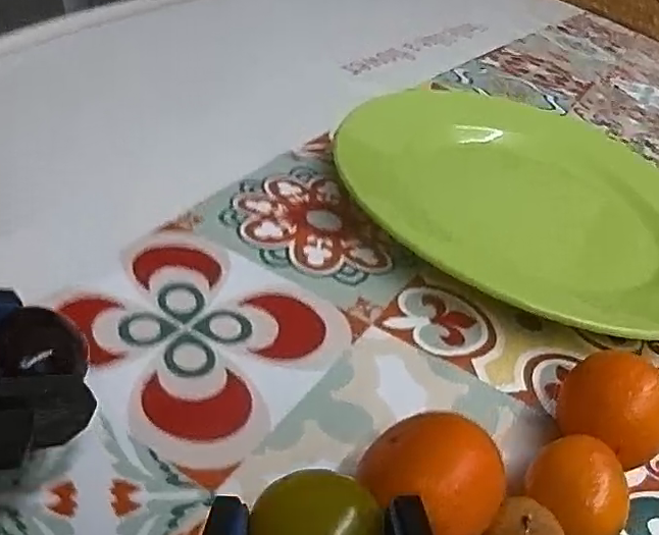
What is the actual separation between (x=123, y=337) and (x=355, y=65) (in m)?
0.323

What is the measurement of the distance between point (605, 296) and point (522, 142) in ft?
0.470

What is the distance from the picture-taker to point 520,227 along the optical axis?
297 millimetres

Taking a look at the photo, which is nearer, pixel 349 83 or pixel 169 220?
pixel 169 220

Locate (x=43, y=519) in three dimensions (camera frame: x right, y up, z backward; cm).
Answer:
(-7.9, -6.7, -14.9)

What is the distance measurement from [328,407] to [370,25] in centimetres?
46.0

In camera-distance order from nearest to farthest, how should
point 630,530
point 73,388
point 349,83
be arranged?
point 73,388
point 630,530
point 349,83

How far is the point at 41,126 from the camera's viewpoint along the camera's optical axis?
0.329 m

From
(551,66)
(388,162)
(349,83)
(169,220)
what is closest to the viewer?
(169,220)

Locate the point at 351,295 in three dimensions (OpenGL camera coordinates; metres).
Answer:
(0.009, -0.011, -0.244)

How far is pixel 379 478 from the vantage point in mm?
146

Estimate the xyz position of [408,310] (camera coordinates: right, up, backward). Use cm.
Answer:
(3.0, -1.6, -24.1)

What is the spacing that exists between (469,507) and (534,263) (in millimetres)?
159

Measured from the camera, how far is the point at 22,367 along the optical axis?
0.130 meters

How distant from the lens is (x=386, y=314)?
9.38 inches

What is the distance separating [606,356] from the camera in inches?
7.35

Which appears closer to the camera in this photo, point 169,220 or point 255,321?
point 255,321

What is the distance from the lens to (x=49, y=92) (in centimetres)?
36.7

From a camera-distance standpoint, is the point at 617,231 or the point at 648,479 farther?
the point at 617,231

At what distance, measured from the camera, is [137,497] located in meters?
0.161

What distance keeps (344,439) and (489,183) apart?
7.40 inches

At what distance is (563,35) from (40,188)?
667mm

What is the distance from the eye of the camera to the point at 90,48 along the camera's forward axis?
0.441 metres
